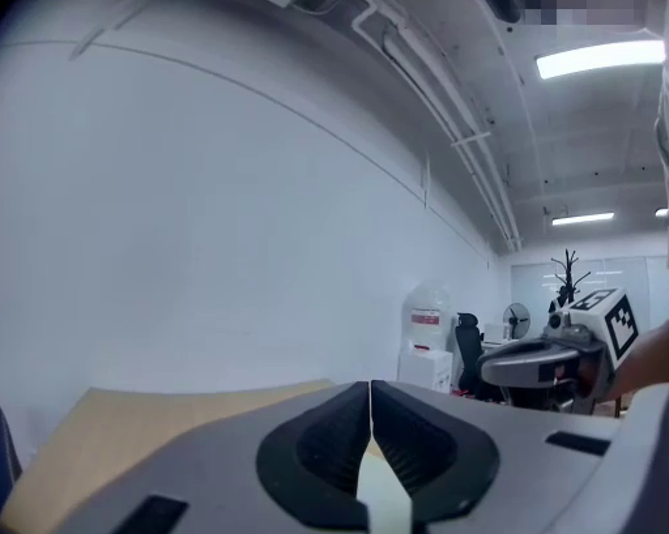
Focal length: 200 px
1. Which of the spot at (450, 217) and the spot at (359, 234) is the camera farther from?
The spot at (450, 217)
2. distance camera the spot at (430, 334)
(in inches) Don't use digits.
Forty-six inches
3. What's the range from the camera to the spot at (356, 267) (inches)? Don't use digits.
Forty-four inches
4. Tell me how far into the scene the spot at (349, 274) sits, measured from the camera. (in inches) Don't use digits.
Forty-three inches
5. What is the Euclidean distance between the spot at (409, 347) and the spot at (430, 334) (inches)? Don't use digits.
Seven inches
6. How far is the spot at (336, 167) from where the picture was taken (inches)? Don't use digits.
Forty-four inches
